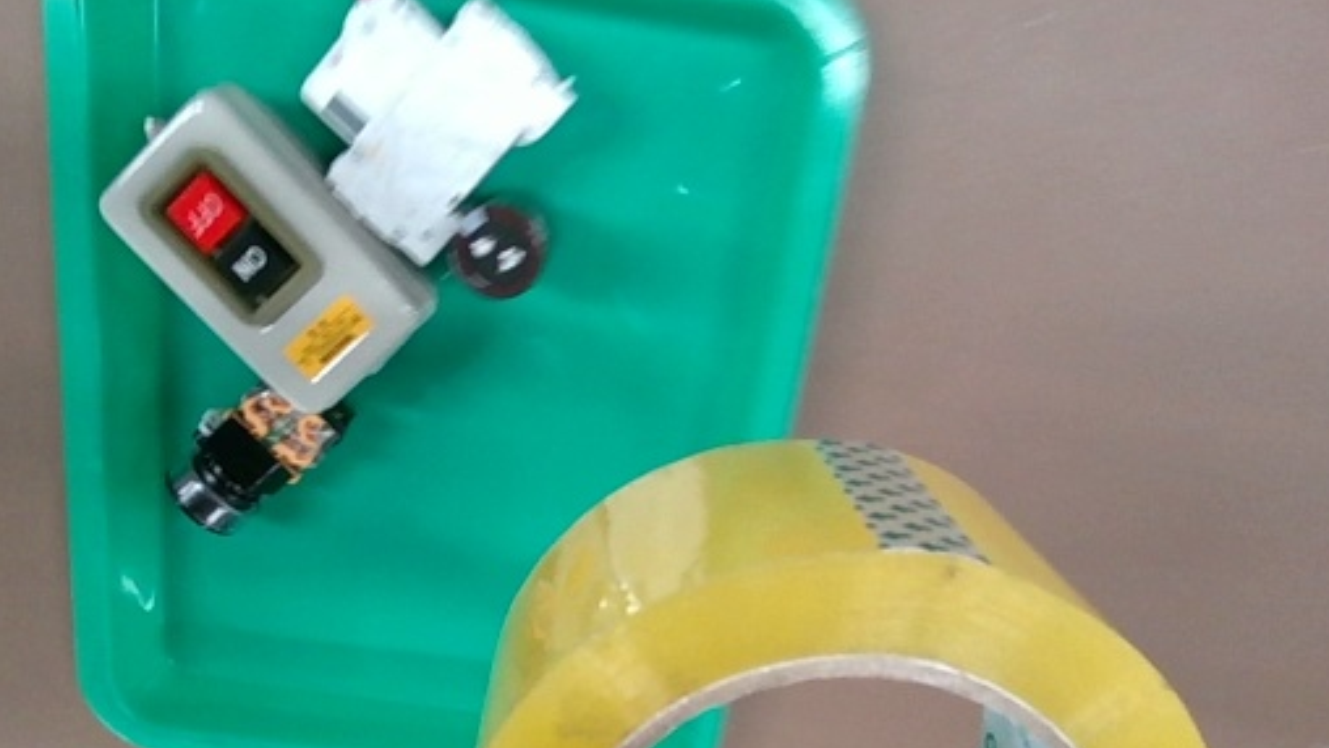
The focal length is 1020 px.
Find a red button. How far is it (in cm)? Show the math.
Position in the image: (202, 210)
Endpoints: (184, 190), (228, 235)
Span in pixels = sqrt((228 - 184)^2 + (235 - 190)^2) = 63 px
Actual span ≈ 1.9 cm
Depth = focal length * actual span / span in pixels = 1020 * 1.9 / 63 = 30.8 cm
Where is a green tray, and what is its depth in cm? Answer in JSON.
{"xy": [320, 639], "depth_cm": 43.6}
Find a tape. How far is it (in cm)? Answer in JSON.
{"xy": [749, 568], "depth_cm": 12.6}
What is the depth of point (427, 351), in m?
0.387
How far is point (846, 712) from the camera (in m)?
0.446
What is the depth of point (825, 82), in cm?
32.5
